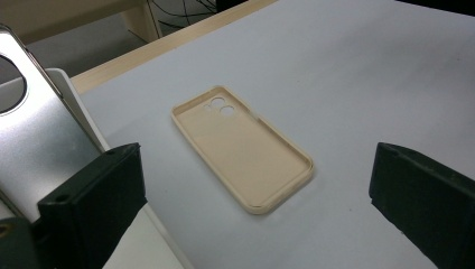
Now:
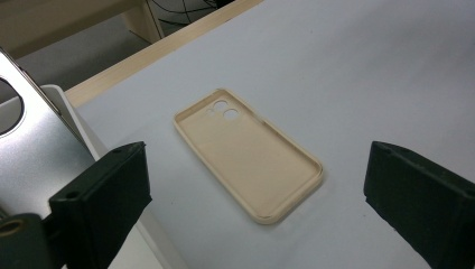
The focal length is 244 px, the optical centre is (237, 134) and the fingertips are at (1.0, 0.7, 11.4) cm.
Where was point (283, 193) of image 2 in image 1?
[274, 186]
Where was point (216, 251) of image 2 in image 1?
[207, 238]
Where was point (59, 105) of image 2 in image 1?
[62, 89]
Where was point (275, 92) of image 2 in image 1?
[270, 92]
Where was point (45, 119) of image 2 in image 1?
[47, 101]
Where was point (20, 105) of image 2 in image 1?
[23, 86]
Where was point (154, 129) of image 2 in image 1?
[151, 121]
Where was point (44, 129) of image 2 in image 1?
[45, 111]
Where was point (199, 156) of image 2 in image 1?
[196, 148]
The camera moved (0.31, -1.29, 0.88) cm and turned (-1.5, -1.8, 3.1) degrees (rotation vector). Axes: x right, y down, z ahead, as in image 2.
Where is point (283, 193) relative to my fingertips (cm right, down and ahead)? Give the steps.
Same point in image 1: (274, 186)
Lens distortion: small
Without the rotation = (274, 186) rotated by (1.5, 1.8, -3.1) degrees = (284, 177)
Disparity in y = 177 - 193 = -16 px
Pixels from centre = 177 - 134 = 43 px
Depth = (focal length · move down - pixels from centre · move ahead) / disparity = (244 · (-1.29) - 43 · 0.88) / (-16) = (-314.76 - 37.84) / (-16) = -352.6 / (-16) = 22.0 cm
Right of the camera = (x - centre x) · depth / focal length = (283 - 237) · 22.0 / 244 = 4.1 cm
Down from the camera = (y - centre y) · depth / focal length = (193 - 134) · 22.0 / 244 = 5.3 cm
From the fingertips = (right, down, depth) - fingertips = (4.1, 5.3, 22.0) - (1.0, 0.7, 11.4) = (3.1, 4.6, 10.6) cm
Between the fingers? no
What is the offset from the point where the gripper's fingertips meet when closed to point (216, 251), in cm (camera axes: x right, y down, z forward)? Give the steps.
Same point in image 1: (207, 238)
Lens distortion: small
Without the rotation = (207, 238) rotated by (1.5, 1.8, -3.1) degrees = (220, 231)
Disparity in y = 231 - 251 = -20 px
Pixels from centre = 231 - 134 = 97 px
Depth = (focal length · move down - pixels from centre · move ahead) / disparity = (244 · (-1.29) - 97 · 0.88) / (-20) = (-314.76 - 85.36) / (-20) = -400.12 / (-20) = 20.0 cm
Right of the camera = (x - centre x) · depth / focal length = (216 - 237) · 20.0 / 244 = -1.7 cm
Down from the camera = (y - centre y) · depth / focal length = (251 - 134) · 20.0 / 244 = 9.6 cm
From the fingertips = (right, down, depth) - fingertips = (-1.7, 9.6, 20.0) - (1.0, 0.7, 11.4) = (-2.7, 8.9, 8.6) cm
Between the fingers? no
